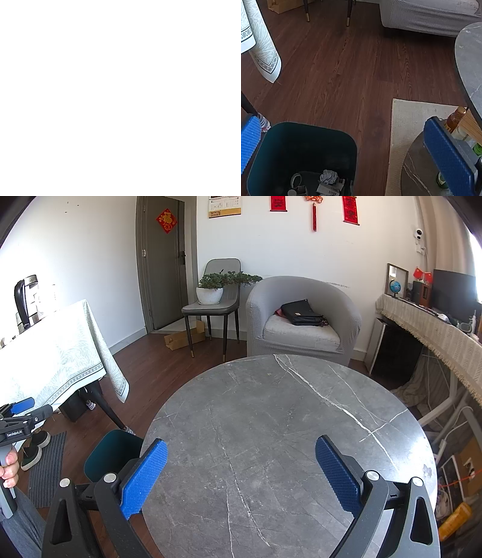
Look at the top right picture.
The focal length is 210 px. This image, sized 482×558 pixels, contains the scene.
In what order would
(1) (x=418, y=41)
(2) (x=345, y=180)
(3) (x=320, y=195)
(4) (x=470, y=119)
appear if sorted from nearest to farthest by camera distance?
(4) (x=470, y=119) → (3) (x=320, y=195) → (2) (x=345, y=180) → (1) (x=418, y=41)

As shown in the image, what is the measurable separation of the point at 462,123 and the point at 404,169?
0.24m

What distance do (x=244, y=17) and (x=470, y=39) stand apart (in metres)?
0.48

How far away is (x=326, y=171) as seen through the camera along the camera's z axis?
2.069 ft

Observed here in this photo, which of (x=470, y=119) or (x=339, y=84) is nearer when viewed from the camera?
(x=470, y=119)

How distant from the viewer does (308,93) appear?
924mm

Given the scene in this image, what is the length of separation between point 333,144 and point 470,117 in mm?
337

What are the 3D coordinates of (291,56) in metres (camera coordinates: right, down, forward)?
(-0.396, -0.230, 1.097)

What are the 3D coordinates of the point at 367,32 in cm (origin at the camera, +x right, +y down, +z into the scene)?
(4.1, -43.2, 132.3)

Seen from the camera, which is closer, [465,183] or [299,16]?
[465,183]

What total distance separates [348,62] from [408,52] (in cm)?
38.1

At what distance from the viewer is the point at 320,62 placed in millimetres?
1082

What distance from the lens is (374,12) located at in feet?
5.07

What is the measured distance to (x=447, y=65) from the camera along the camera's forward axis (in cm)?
114.9

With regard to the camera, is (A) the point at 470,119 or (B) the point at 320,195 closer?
(A) the point at 470,119

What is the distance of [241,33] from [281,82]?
0.60 meters

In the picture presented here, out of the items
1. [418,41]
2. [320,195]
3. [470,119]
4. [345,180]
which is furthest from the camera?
[418,41]

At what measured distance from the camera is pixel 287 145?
537mm

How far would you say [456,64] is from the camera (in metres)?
0.30

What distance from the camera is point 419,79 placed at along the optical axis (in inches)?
41.20

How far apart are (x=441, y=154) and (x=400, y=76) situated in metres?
0.98

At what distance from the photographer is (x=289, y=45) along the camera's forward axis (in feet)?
3.81

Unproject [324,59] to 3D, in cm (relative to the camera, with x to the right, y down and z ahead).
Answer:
(-20.1, -20.6, 109.4)
